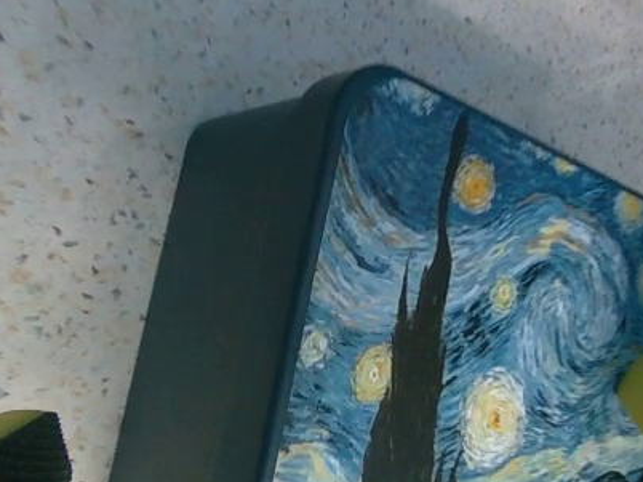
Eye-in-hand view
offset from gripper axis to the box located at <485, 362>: right: 2.7 cm, then down: 2.2 cm
